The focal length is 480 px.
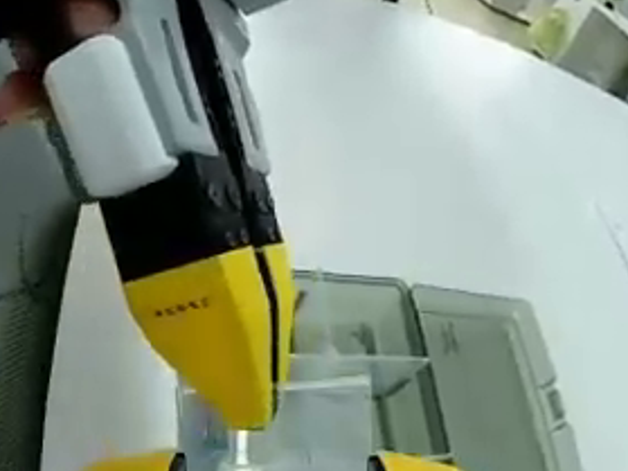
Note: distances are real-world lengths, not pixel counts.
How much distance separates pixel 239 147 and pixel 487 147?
1.526 feet

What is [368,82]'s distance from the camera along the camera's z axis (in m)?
0.529

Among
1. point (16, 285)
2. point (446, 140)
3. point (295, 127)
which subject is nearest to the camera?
point (16, 285)

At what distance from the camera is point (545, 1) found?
12.998ft

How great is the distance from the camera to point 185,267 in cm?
9.5

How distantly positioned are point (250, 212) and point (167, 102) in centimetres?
4.4

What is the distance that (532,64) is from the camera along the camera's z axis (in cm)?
85.8

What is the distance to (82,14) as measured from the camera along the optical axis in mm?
83

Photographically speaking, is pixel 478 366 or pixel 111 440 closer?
pixel 111 440

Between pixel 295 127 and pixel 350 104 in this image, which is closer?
pixel 295 127

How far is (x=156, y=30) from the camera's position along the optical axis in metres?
0.089

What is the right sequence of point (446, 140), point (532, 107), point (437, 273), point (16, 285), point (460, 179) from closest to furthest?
point (16, 285)
point (437, 273)
point (460, 179)
point (446, 140)
point (532, 107)

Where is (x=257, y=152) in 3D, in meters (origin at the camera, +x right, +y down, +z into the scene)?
(-0.017, -0.025, 0.140)

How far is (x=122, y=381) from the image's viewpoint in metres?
0.229

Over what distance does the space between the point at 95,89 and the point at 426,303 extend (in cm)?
24.9

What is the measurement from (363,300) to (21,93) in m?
0.216

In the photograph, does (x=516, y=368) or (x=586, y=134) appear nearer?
(x=516, y=368)

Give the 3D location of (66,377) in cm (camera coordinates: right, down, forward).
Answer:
(-12.9, 7.5, 21.8)

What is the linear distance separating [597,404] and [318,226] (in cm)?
28.0

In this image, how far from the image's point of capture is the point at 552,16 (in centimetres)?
356.3

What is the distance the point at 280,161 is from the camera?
384mm

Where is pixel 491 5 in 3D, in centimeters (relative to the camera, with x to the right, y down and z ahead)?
(189.2, -235.1, 426.4)

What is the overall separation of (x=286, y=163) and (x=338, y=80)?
0.177 m
